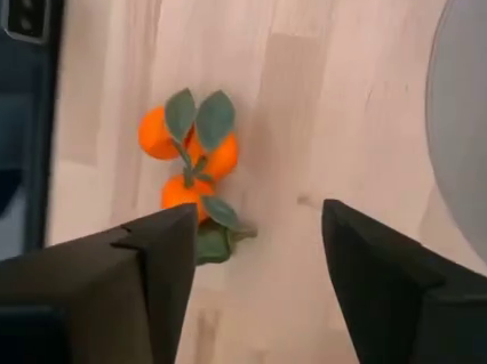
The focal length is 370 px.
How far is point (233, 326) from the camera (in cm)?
35.1
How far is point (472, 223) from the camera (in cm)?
27.6
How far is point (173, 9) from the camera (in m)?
0.32
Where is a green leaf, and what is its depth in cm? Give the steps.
Position in the image: (216, 113)
Opposite edges: (198, 136), (231, 103)
Size in the image = √((231 − 198)² + (136 − 103)²) = 47 px
True size ≈ 3.7 cm
Distance from the camera = focal length × true size ÷ size in the image = 370 × 3.7 ÷ 47 = 29.1 cm
